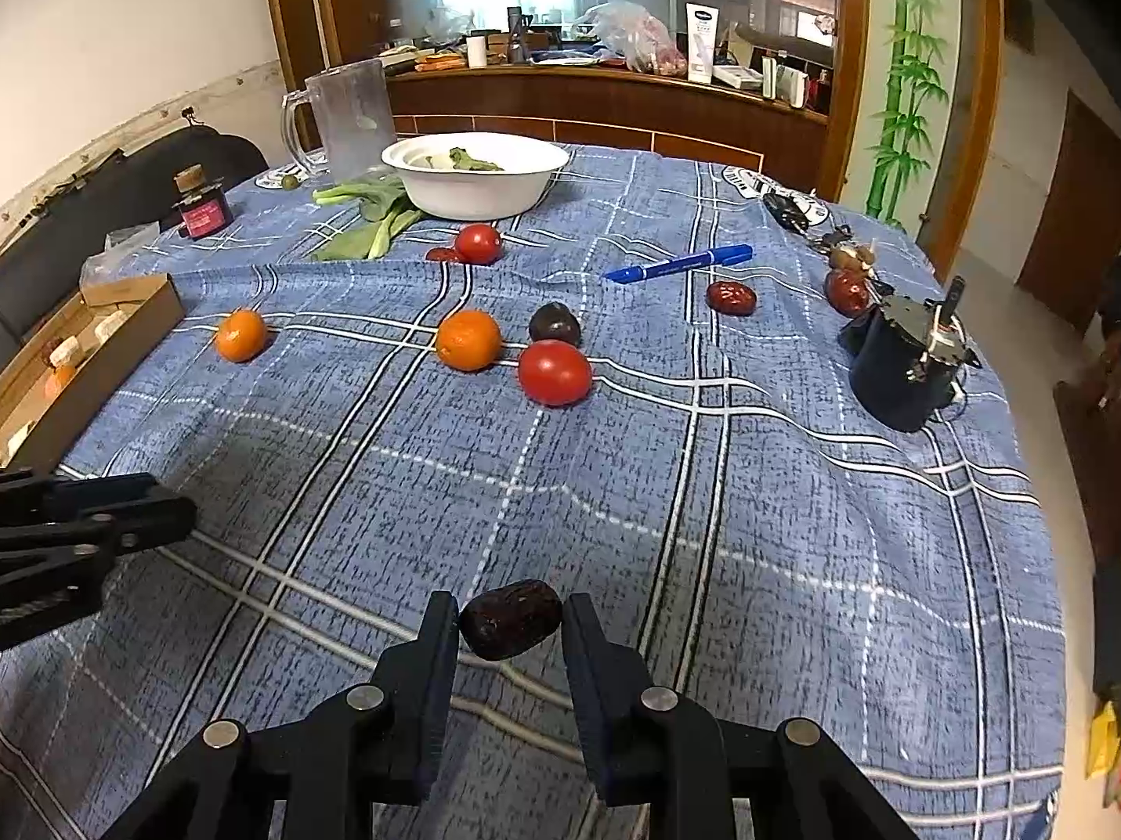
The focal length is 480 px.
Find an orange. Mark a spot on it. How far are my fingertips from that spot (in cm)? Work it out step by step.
Where the fingertips would meet: pixel (508, 612), depth ≈ 12.9 cm
Orange: pixel (466, 341), depth ≈ 22.0 cm
Ahead = object depth - fingertip depth = 22.0 - 12.9 = 9.1 cm
Right of the fingertips ≈ -1.9 cm
Down from the fingertips ≈ -10.2 cm
Total distance = √(ahead² + right² + down²) = √(9.1² + (-1.9)² + (-10.2)²) = 13.8 cm
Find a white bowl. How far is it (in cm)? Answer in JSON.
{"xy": [449, 192], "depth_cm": 31.0}
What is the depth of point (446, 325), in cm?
22.4
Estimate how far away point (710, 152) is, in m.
0.649
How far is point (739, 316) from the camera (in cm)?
25.2
